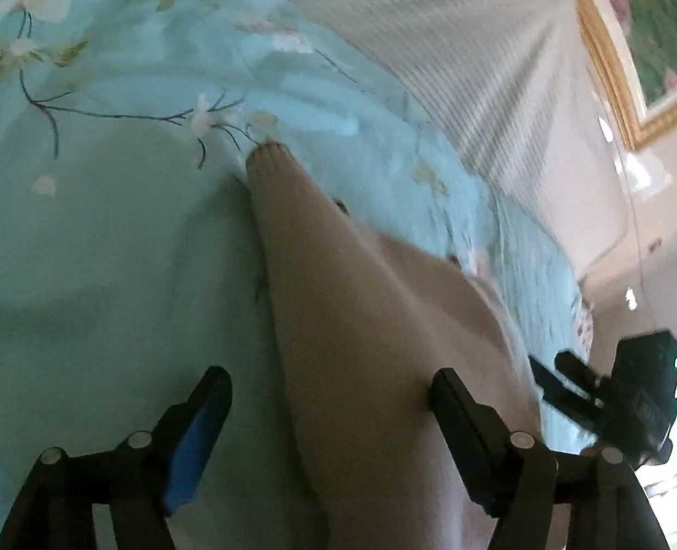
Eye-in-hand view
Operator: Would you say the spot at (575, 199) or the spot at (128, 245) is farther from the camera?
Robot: the spot at (575, 199)
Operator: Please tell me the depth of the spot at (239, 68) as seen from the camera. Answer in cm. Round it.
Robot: about 22 cm
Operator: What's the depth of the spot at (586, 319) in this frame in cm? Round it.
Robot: about 128 cm
